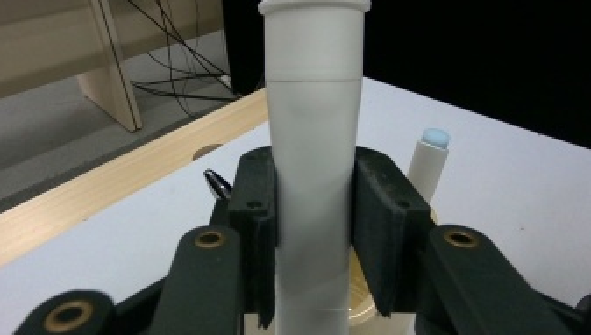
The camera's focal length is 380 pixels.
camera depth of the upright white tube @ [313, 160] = 3.5 in
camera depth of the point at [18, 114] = 74.8 in
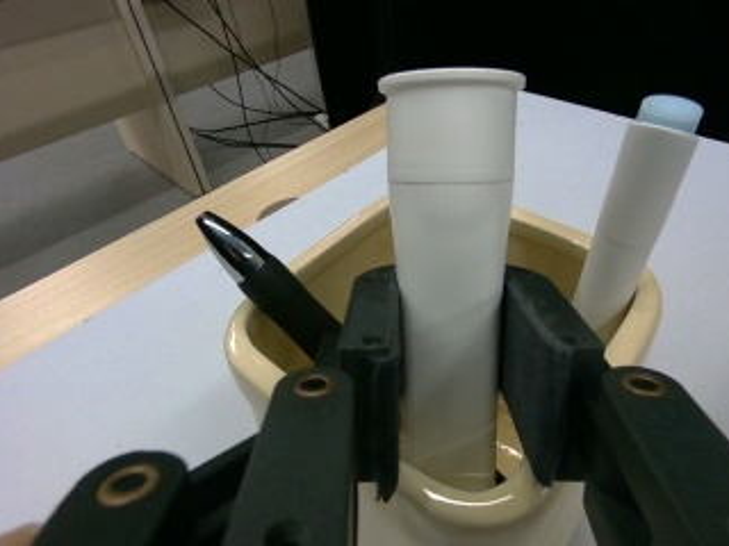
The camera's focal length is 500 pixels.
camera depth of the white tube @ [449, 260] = 3.5 in
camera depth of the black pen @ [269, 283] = 4.5 in
